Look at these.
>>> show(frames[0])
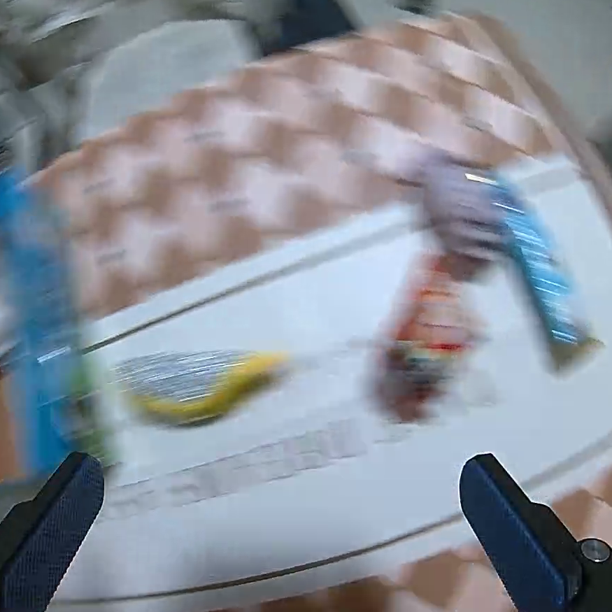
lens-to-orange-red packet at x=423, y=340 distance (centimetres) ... 27.9
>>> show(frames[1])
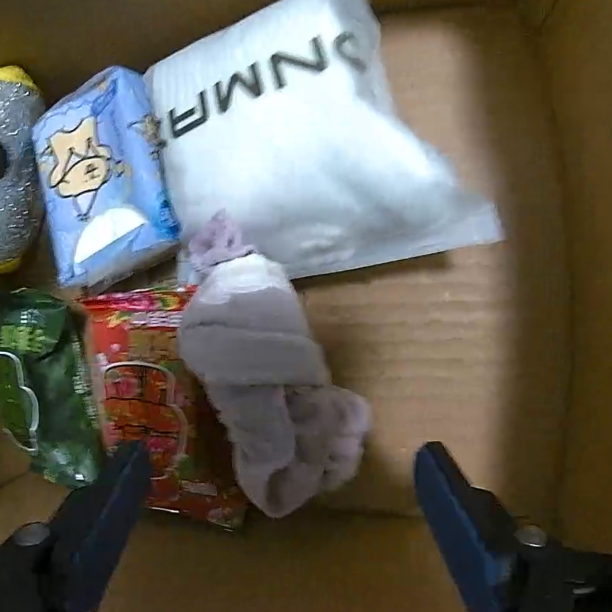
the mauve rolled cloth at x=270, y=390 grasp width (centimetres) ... 4.0
